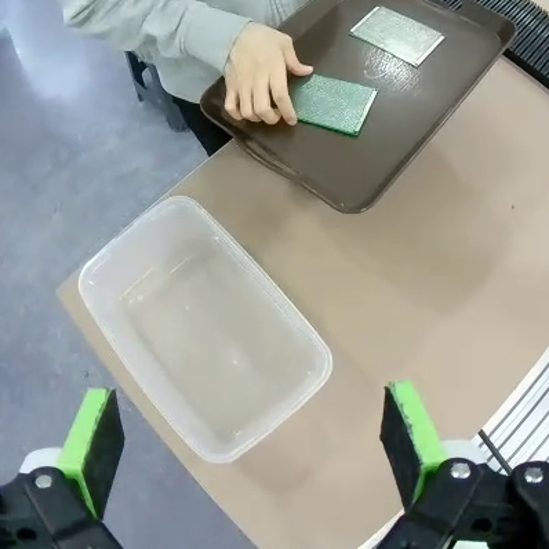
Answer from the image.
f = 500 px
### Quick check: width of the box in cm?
21.5 centimeters.

